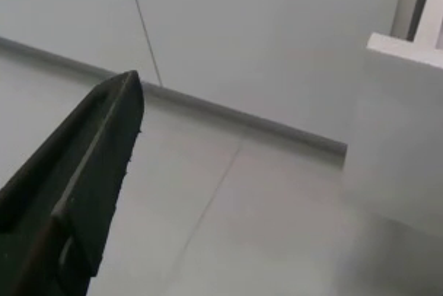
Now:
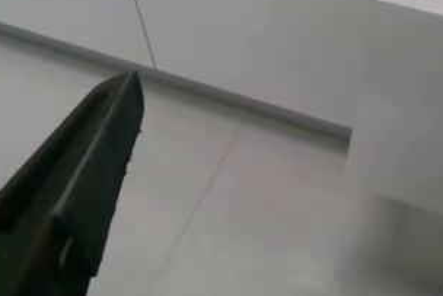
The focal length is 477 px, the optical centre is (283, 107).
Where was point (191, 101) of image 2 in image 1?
[194, 116]
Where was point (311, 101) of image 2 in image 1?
[309, 119]
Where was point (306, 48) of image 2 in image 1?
[304, 72]
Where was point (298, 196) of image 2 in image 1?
[296, 209]
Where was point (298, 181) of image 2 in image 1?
[296, 194]
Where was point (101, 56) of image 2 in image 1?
[105, 72]
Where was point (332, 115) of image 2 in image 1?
[329, 133]
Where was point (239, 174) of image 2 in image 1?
[241, 187]
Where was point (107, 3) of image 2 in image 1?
[114, 26]
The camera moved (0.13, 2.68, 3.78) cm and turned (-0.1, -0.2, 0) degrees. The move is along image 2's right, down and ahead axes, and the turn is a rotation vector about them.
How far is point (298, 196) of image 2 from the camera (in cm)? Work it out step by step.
In image 1: (296, 209)
Lens distortion: small
Without the rotation = (296, 209) rotated by (0.1, 0.2, 0) degrees = (298, 208)
Disparity in y = 208 - 196 = 12 px
Pixels from centre = 208 - 107 = 101 px
Depth = (focal length * move down - pixels from centre * move ahead) / disparity = (477 * 2.68 - 101 * 3.78) / 12 = (1278.36 - 381.78) / 12 = 896.58 / 12 = 74.7 cm
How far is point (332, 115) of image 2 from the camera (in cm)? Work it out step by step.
In image 1: (329, 133)
Lens distortion: small
Without the rotation = (329, 133) rotated by (0.1, 0.2, 0) degrees = (331, 132)
Disparity in y = 132 - 115 = 17 px
Pixels from centre = 132 - 107 = 25 px
Depth = (focal length * move down - pixels from centre * move ahead) / disparity = (477 * 2.68 - 25 * 3.78) / 17 = (1278.36 - 94.5) / 17 = 1183.86 / 17 = 69.6 cm
